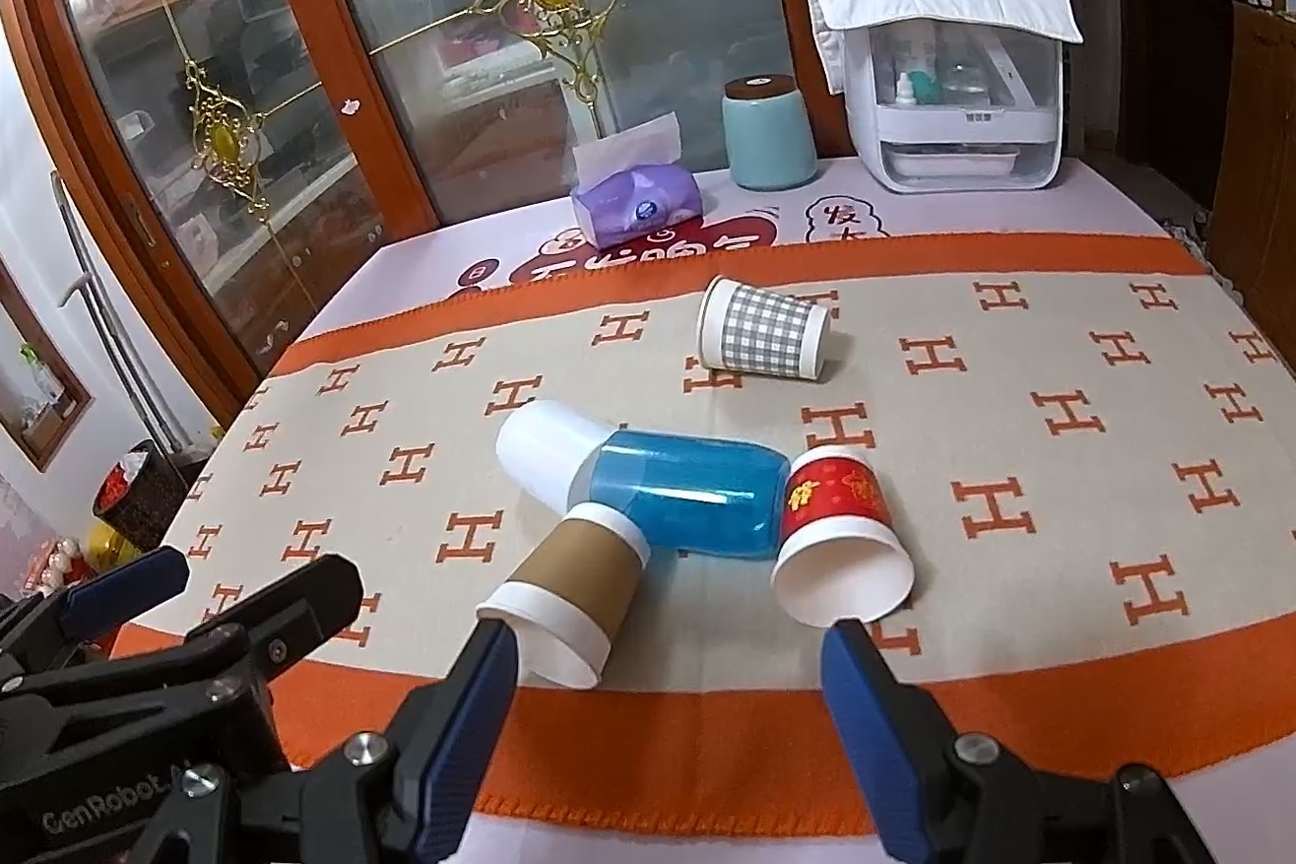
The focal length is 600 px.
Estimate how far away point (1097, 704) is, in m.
0.233
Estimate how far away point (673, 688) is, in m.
0.302
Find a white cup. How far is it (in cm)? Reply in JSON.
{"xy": [544, 448], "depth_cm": 37.2}
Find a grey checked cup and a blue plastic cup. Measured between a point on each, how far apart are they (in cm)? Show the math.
Grey checked cup: at (764, 340), depth ≈ 40.8 cm
Blue plastic cup: at (681, 498), depth ≈ 32.3 cm
Offset across the image ≈ 12.1 cm
Depth offset = 40.8 − 32.3 = 8.5 cm
Distance = √(offset across the image² + depth offset²) = √(12.1² + 8.5²) = 14.8 cm
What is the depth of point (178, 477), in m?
1.251
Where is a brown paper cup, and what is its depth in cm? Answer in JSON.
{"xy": [569, 586], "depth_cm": 28.9}
